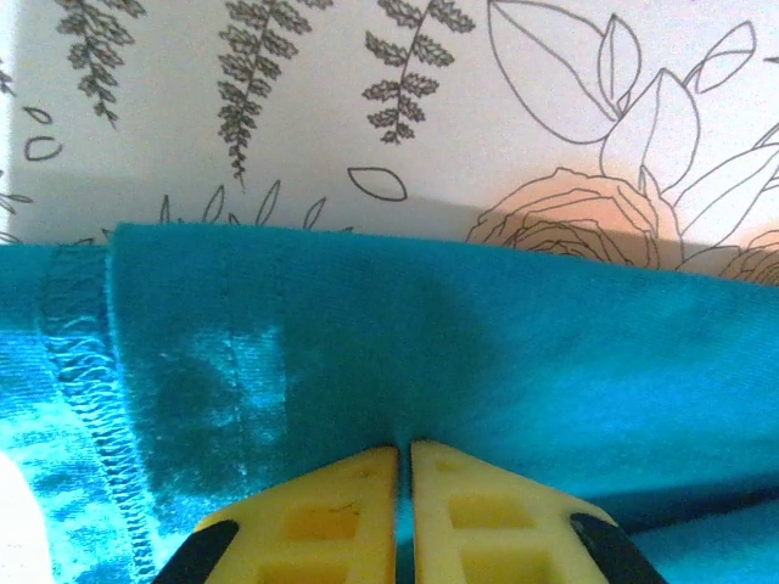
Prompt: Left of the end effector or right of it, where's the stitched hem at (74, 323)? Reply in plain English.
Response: Going by the photo, left.

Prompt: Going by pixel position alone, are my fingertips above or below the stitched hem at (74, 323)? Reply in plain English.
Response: The fingertips appear below the stitched hem at (74, 323) in the photo.

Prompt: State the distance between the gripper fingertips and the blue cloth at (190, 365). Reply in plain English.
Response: Estimated at 1.8 inches.

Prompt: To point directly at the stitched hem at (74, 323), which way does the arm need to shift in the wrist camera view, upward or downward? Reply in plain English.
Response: Looks like up.

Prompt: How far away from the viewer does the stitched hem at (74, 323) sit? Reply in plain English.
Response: That's 2.5 inches.

